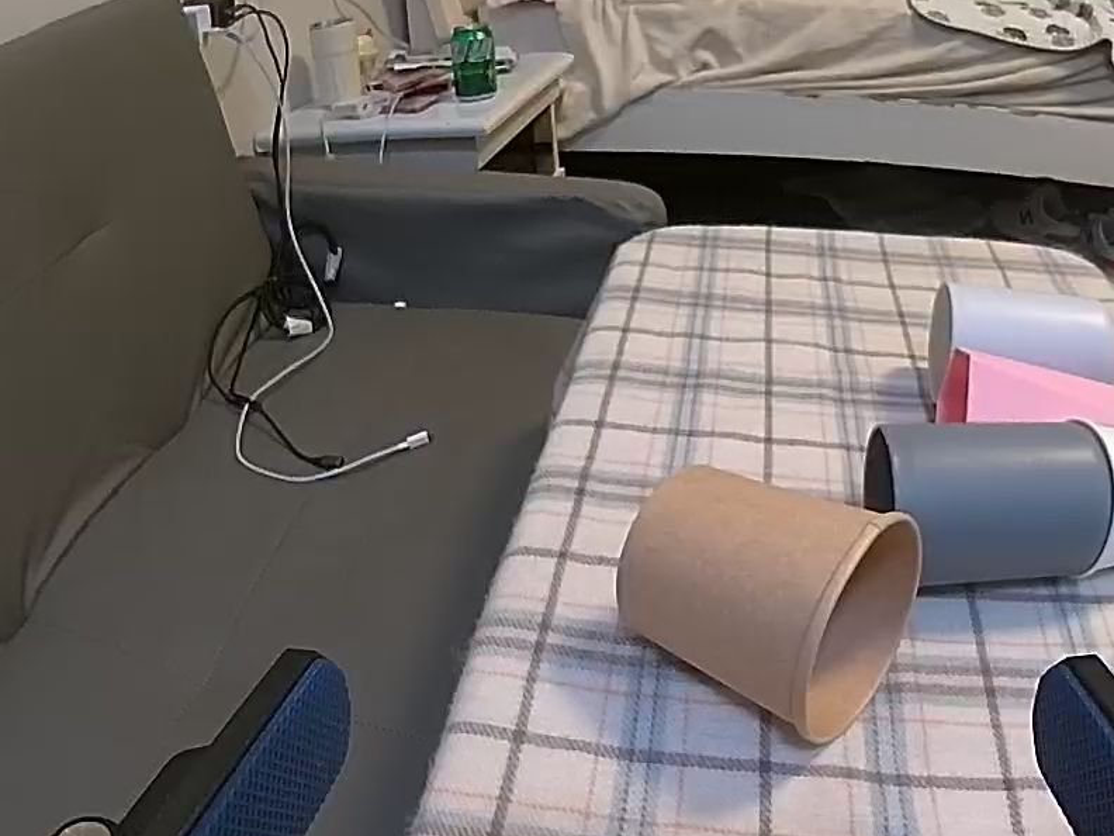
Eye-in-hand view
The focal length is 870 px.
To look directly at the tan paper cup, should a person sharing the camera's viewpoint turn right or left?
Right
If the image were mistakenly rotated a full 360 degrees, which side of centre would the tan paper cup land on, left or right?
Right
